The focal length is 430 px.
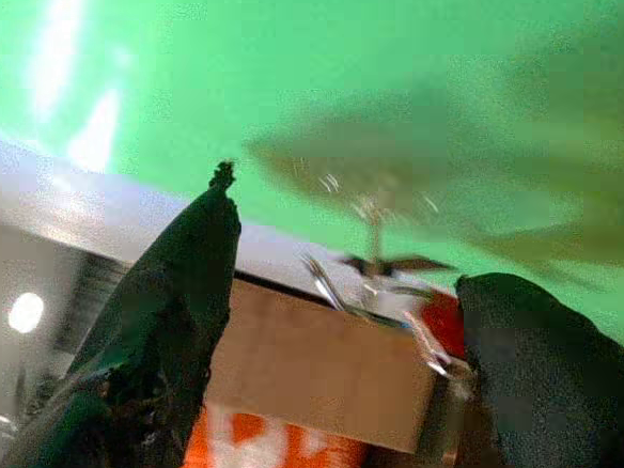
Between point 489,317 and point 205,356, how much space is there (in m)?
0.056

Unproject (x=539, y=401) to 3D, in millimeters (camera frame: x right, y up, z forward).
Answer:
(38, -28, 71)

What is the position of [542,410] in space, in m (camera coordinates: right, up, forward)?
(0.038, -0.029, 0.070)

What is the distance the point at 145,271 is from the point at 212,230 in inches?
0.64

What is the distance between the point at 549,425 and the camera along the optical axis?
0.224 ft

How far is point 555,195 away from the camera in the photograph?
9.2 cm

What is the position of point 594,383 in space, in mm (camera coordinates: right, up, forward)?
(43, -22, 65)

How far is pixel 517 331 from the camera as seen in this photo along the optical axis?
0.079 m

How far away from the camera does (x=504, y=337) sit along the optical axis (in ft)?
0.270

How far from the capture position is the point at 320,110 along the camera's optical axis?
84 mm

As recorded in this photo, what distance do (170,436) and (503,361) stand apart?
60mm

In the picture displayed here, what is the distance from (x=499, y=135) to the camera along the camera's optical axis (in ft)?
0.256

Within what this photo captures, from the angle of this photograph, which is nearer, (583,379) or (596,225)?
(583,379)

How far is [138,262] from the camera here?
73 millimetres

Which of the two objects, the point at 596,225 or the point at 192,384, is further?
the point at 596,225

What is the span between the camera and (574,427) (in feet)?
0.210

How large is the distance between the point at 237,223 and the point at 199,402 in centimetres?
3.7

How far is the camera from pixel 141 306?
64mm

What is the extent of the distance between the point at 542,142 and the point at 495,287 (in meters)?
0.030
